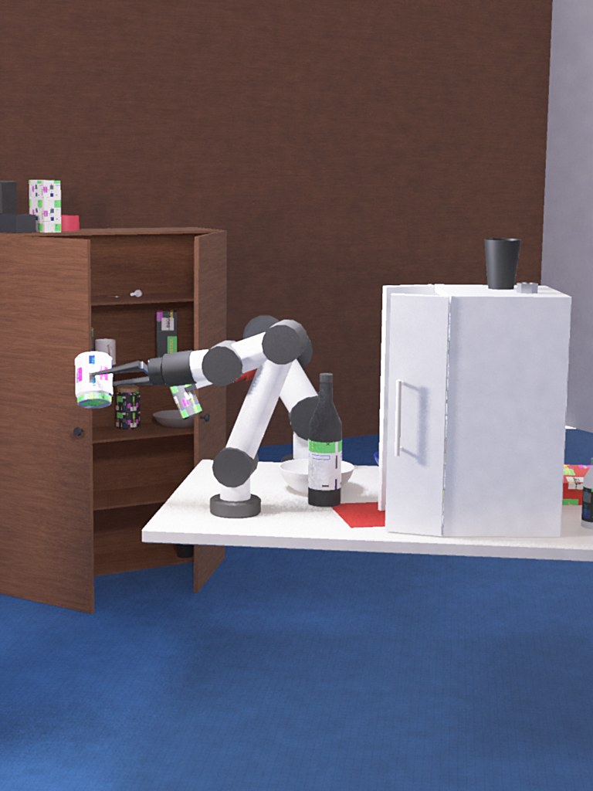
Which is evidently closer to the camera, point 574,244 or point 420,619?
point 420,619

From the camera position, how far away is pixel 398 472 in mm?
2999

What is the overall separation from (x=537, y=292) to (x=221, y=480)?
0.80 m

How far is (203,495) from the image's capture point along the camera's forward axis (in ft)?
10.96

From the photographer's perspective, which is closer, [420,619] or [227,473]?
[227,473]

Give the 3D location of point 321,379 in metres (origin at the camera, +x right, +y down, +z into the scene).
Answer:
(0.057, -0.036, 3.217)

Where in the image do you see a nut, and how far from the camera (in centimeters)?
(527,288), 299.0 centimeters

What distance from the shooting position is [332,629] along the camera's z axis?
4361 millimetres

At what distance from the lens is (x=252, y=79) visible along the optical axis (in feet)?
22.20

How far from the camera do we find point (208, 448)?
4.77m

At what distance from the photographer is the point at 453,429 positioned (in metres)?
2.96

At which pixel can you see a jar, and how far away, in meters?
(96, 385), 3.140 meters

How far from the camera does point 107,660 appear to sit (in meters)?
4.07

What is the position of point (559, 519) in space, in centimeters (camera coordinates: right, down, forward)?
(55.6, 26.2, 300.3)

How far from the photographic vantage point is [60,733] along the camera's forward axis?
3.55 metres

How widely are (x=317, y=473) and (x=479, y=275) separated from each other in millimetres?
4565

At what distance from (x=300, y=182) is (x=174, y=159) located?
0.69m

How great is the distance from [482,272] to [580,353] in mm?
678

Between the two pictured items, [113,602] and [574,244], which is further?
[574,244]
